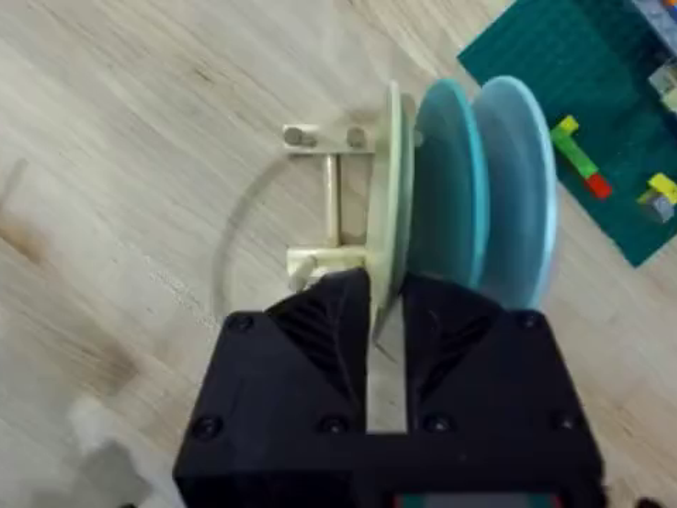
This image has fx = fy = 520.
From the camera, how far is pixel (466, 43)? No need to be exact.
28 cm.
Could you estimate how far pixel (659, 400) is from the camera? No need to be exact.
30 cm.
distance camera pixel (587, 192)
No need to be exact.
28 cm.
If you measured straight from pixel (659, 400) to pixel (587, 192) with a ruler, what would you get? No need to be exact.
14 cm.
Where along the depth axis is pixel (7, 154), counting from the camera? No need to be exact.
30 cm.
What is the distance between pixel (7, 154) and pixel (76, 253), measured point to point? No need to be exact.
7 cm.
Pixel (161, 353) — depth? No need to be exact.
32 cm.
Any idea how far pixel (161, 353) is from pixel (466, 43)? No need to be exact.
25 cm.
